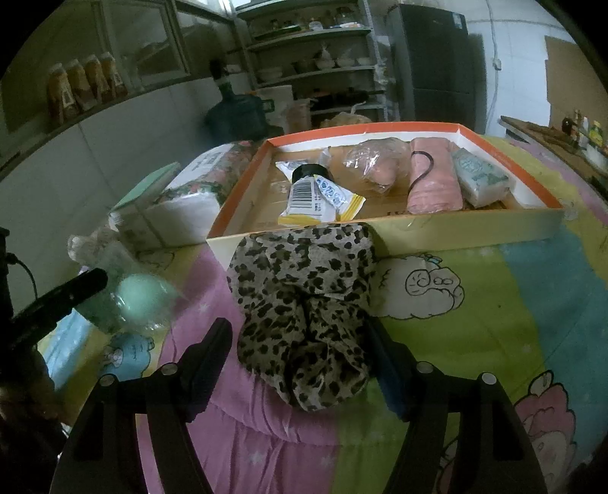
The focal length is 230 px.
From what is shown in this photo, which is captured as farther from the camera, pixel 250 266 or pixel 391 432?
pixel 250 266

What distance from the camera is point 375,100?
60.82 inches

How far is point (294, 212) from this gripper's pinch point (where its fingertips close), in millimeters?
79

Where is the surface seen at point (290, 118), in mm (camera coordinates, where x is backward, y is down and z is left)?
(-1194, -827, 53)

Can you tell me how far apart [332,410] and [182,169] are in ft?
0.94

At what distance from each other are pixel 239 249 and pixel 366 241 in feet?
0.25

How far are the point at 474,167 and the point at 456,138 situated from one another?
16.2 centimetres

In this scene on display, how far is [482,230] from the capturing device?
124mm

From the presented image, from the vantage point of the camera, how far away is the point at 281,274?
0.12 m

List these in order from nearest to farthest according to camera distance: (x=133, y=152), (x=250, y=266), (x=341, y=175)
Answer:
(x=250, y=266) < (x=341, y=175) < (x=133, y=152)

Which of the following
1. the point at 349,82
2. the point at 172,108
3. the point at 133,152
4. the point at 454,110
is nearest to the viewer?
the point at 133,152

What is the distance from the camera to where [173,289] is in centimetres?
15.2

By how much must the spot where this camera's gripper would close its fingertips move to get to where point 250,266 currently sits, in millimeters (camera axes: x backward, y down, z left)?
(-5, -33, 30)

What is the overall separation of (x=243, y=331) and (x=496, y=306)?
0.15 metres

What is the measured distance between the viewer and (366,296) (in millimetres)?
120

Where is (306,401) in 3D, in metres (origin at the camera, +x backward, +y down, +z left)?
(-0.085, 0.059, -0.003)

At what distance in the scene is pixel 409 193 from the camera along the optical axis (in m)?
0.17

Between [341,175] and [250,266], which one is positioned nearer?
[250,266]

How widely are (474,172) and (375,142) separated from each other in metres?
0.10

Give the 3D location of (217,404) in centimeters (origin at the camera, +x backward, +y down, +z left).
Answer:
(-10.6, 8.0, 4.5)

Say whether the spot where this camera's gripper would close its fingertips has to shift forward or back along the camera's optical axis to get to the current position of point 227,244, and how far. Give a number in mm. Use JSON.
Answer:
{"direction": "forward", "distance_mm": 24}

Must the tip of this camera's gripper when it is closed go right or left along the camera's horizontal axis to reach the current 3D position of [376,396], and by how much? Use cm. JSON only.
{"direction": "right", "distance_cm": 3.6}

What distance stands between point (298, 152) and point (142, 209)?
0.22 m

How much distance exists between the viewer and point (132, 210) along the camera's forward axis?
0.19m

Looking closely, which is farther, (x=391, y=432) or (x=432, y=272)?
(x=432, y=272)

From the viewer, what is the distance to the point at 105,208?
0.41 meters

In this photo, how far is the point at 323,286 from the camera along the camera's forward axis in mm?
119
